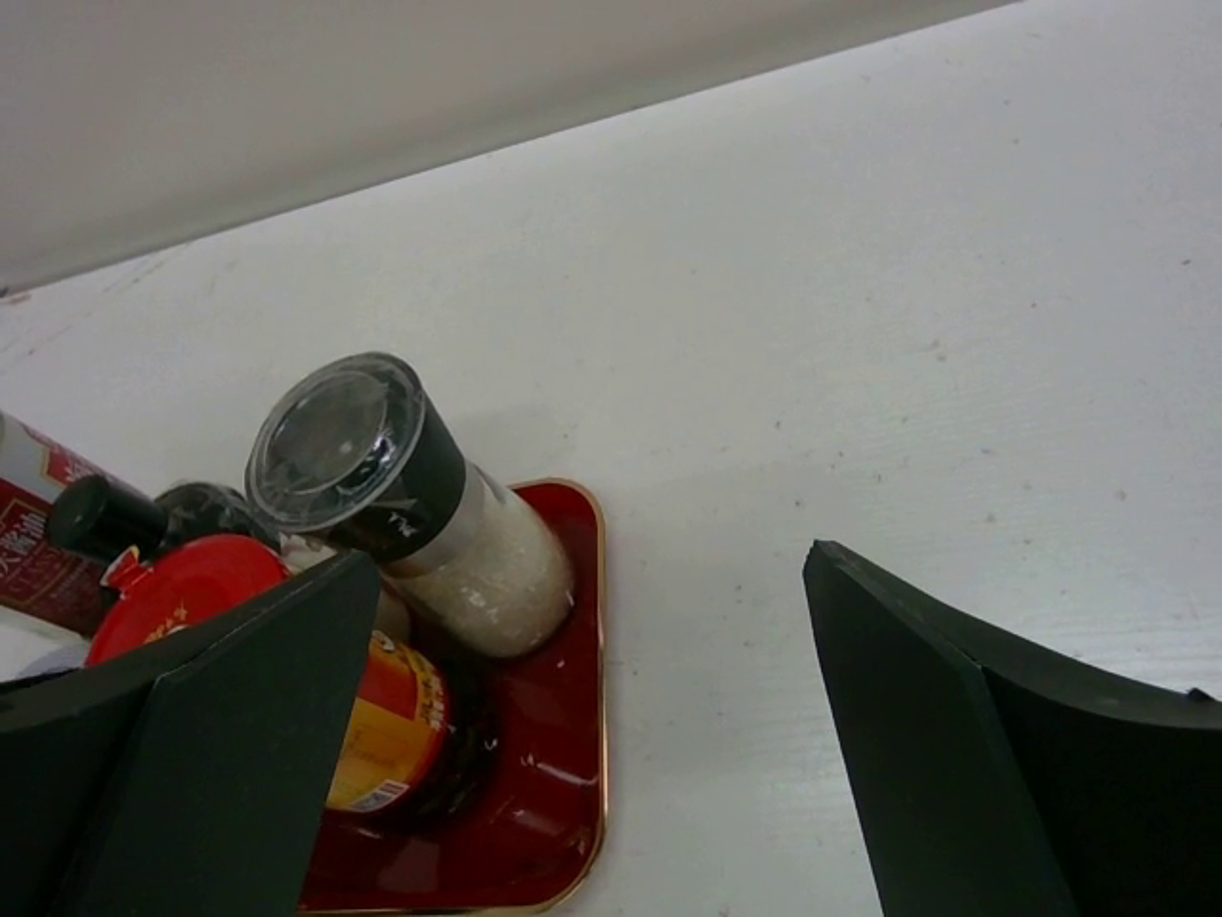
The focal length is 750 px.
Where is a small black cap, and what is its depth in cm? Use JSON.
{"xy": [100, 516], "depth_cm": 22.2}
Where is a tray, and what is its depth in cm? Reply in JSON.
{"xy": [520, 851], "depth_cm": 27.1}
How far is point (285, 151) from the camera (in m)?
0.575
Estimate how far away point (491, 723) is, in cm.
29.3
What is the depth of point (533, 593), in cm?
29.1
